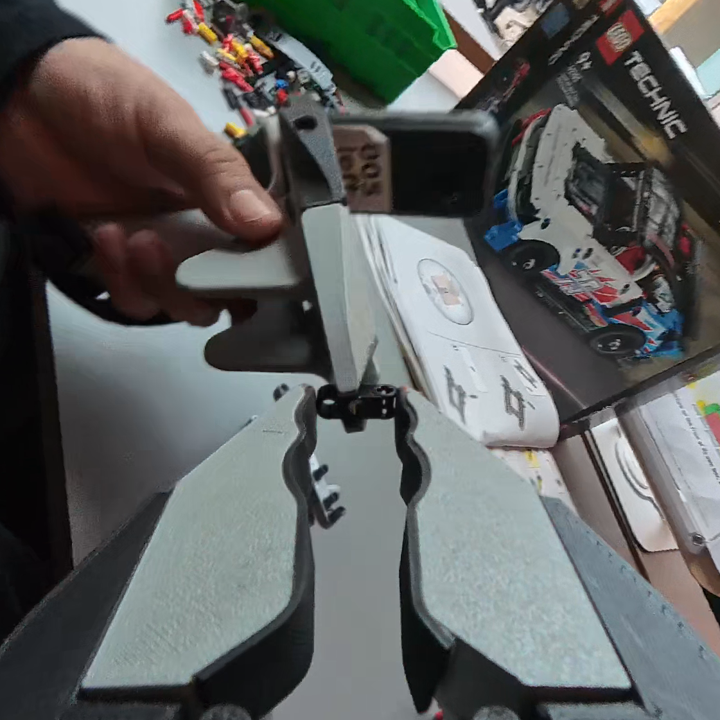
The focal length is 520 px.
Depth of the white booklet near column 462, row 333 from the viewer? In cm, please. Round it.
55
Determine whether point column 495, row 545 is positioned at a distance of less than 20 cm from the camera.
Yep.
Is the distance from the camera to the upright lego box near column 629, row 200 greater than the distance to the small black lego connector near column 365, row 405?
Yep.
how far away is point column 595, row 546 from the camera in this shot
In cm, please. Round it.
8
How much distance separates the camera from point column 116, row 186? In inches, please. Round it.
9
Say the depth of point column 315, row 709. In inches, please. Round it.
9
